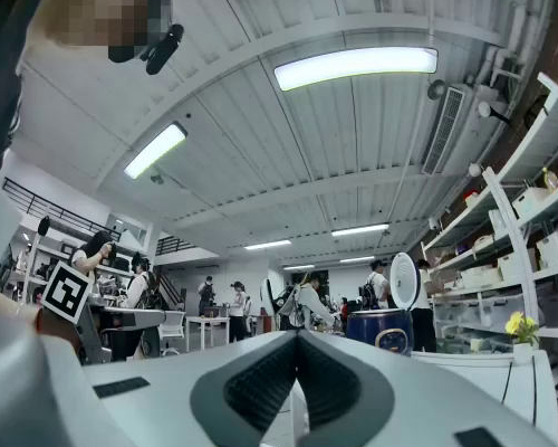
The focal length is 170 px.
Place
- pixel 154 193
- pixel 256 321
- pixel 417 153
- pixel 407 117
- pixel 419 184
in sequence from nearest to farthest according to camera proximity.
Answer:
pixel 407 117 → pixel 417 153 → pixel 419 184 → pixel 154 193 → pixel 256 321

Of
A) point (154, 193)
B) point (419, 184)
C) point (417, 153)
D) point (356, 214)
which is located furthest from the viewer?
point (356, 214)

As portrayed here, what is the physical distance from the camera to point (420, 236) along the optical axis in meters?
3.40

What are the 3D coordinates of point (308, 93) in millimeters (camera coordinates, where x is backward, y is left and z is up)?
(-1472, -257, 1292)

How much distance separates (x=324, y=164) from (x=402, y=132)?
3.612ft

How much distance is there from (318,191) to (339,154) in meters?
0.63

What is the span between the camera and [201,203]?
3.20 metres

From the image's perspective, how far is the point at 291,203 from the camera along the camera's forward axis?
125.27 inches

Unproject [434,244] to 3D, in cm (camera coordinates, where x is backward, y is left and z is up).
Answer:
(-199.9, -243.3, -24.4)

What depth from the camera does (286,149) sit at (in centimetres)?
212.2

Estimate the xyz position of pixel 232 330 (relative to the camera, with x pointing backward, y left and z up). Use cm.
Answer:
(-324.0, 108.1, -231.5)

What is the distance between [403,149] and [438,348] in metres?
2.84

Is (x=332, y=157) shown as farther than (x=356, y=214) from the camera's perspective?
No

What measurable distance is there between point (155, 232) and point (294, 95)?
143.48 inches

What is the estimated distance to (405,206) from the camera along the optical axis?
297.8 centimetres

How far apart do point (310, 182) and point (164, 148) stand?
1979 mm

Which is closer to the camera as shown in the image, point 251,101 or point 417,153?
point 251,101

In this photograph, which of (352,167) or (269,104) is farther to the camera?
(352,167)

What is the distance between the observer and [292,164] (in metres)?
2.35

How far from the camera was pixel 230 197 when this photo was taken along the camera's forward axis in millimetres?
3023

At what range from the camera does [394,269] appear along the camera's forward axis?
28.91 inches

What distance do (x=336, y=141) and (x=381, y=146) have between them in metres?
0.60

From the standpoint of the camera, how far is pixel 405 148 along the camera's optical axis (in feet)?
6.02
